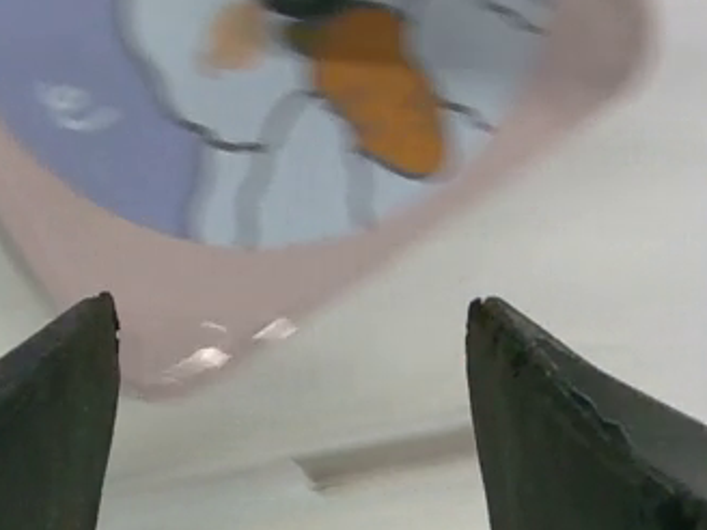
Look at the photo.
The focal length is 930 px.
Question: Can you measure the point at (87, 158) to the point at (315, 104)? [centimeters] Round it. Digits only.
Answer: 5

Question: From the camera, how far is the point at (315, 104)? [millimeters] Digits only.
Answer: 214

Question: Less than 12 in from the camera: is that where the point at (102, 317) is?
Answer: Yes

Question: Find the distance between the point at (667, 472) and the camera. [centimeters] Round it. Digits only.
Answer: 8

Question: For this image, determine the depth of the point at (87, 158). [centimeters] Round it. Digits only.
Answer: 19

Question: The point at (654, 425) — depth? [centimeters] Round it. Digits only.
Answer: 10

